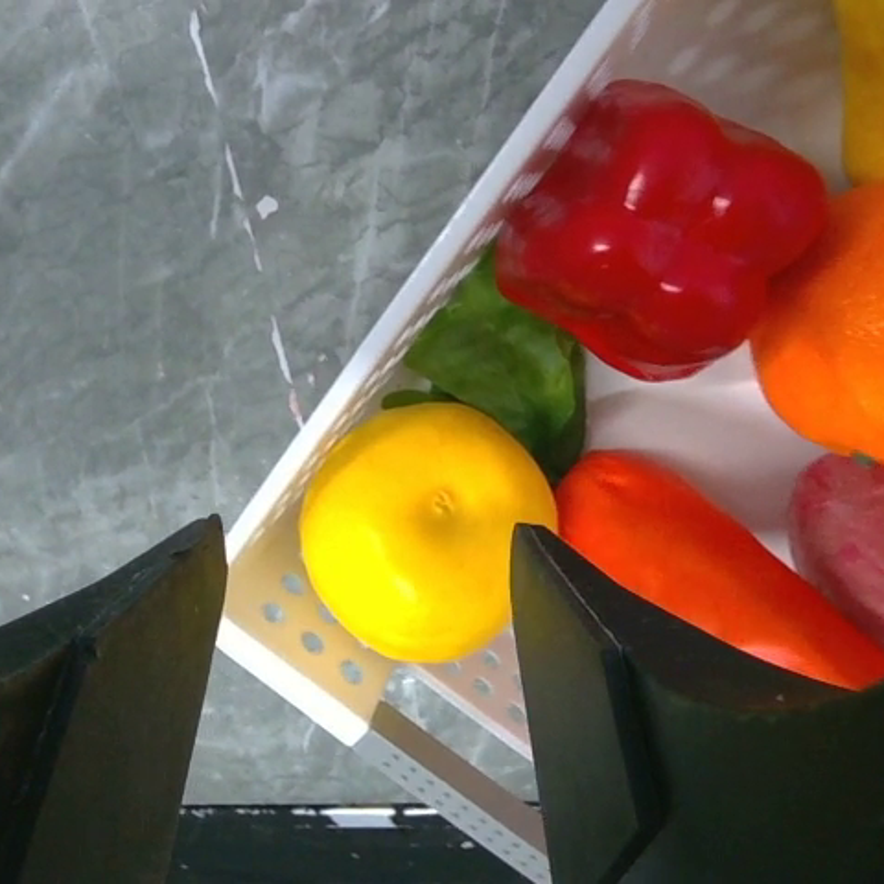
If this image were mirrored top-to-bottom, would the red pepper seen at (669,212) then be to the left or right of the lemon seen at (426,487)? right
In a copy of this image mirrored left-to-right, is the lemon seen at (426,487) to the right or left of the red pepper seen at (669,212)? right
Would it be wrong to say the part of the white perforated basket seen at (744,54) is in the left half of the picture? yes
